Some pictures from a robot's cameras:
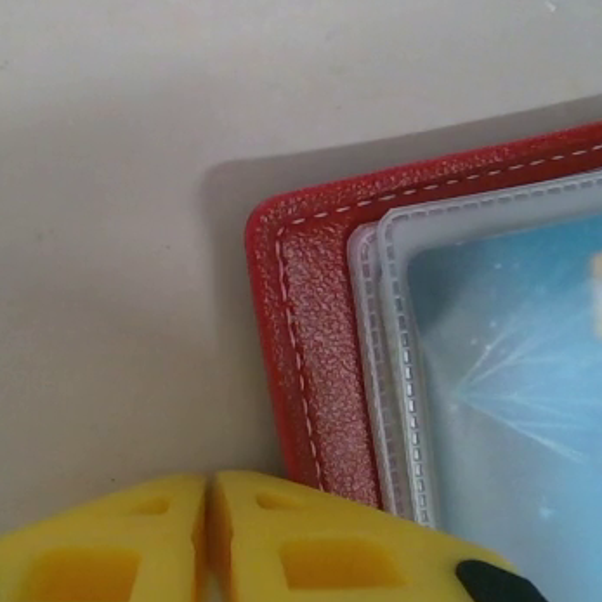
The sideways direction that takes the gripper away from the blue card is left.
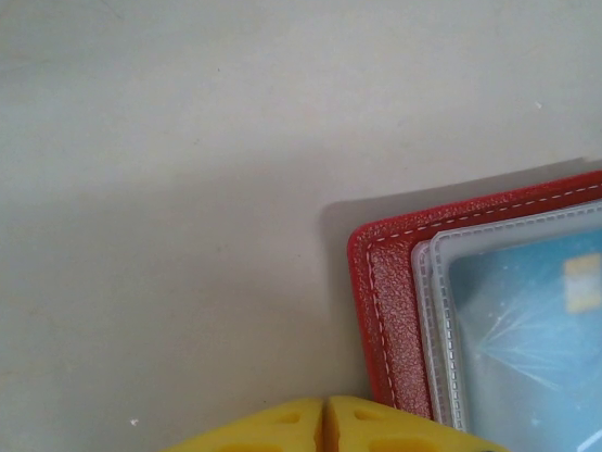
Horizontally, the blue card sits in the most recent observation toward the right.
